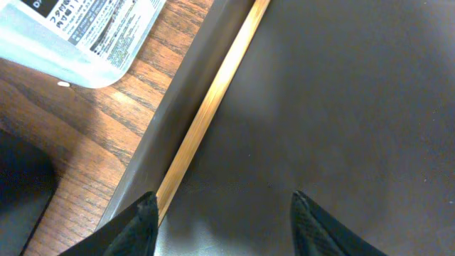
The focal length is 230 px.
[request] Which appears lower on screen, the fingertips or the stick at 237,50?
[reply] The fingertips are lower in the image.
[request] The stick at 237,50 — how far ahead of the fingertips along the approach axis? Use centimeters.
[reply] About 5cm, forward only.
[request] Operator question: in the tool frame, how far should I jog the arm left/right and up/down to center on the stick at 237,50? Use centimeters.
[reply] It's 1cm to the right and 6cm up in the gripper's frame.
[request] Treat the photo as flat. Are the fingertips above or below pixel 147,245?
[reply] The fingertips appear above pixel 147,245 in the photo.
